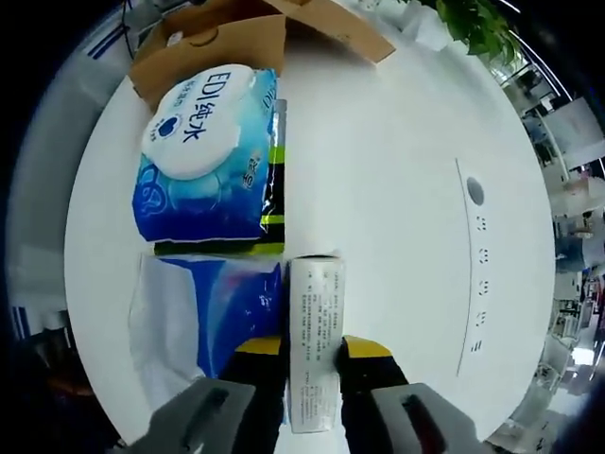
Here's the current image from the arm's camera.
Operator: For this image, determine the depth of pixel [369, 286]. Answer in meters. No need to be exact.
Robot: 0.16 meters
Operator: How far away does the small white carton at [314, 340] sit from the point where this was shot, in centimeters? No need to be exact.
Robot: 9 centimeters
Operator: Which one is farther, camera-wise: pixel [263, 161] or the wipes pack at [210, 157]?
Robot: Pixel [263, 161]
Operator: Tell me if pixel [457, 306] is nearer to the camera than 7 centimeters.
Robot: Nope
